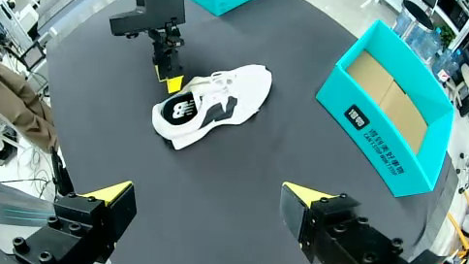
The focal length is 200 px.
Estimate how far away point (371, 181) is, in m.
0.36
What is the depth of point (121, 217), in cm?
8.7
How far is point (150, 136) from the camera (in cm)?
48.3
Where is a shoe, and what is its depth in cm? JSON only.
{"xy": [212, 101], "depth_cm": 39.5}
